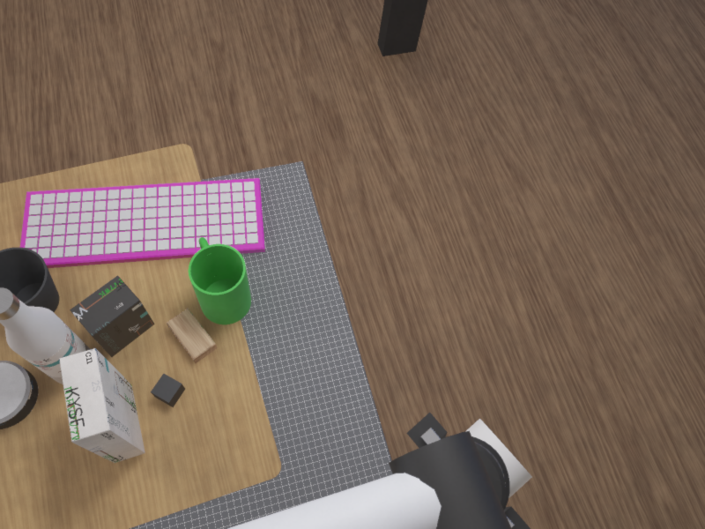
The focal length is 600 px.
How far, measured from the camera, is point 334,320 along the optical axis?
893 mm

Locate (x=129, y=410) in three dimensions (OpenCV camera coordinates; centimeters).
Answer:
(-28.4, 18.6, 76.3)

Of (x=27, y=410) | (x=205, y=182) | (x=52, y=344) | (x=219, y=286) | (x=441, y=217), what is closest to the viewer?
(x=52, y=344)

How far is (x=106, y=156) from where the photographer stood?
5.836 feet

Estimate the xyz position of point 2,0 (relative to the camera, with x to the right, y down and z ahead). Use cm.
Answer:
(-117.4, -88.5, 200.9)

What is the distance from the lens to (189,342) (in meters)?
0.837

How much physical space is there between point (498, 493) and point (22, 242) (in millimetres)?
771

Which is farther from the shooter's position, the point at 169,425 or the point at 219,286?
the point at 219,286

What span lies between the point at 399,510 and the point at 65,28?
2.108 meters

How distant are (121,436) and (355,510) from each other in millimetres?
429

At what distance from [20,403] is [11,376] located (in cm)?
3.9

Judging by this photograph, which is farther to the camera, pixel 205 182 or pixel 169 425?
pixel 205 182

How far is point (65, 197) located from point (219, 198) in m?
0.234

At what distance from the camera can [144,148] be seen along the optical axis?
1.802 metres

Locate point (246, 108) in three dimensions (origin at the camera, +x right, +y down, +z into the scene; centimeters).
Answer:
(-33.7, -49.6, 190.0)

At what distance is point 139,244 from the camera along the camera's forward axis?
0.900m

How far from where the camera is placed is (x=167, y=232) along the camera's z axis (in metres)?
0.913

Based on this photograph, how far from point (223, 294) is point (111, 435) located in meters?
0.213

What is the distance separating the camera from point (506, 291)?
169.7cm

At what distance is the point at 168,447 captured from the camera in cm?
79.5

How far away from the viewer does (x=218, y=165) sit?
179.8cm

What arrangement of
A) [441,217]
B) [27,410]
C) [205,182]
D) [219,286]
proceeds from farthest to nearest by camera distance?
1. [441,217]
2. [205,182]
3. [219,286]
4. [27,410]

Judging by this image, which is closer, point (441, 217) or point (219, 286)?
point (219, 286)
